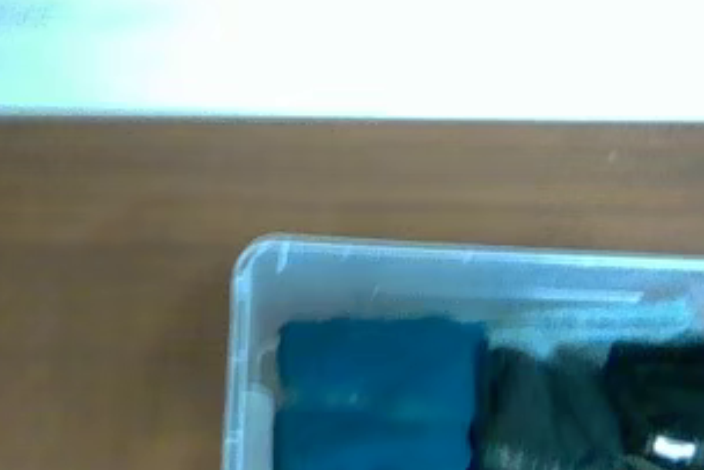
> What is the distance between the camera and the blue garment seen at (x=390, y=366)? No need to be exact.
47 centimeters
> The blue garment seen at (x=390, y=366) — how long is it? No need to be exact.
12 centimeters
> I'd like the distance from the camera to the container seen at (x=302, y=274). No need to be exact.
53 centimeters
